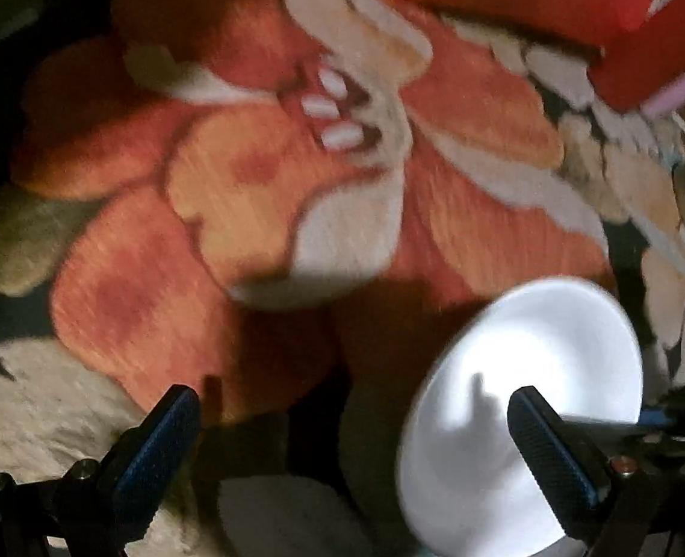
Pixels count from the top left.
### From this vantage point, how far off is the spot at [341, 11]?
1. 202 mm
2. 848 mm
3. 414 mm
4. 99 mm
1

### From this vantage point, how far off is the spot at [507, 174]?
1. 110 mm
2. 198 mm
2

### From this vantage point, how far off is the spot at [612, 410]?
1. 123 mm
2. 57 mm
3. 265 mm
1

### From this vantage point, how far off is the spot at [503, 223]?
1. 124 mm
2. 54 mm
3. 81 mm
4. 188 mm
4

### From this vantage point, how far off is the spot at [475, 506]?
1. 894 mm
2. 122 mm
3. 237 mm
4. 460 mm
2

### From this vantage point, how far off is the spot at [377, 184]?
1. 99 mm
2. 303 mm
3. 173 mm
3

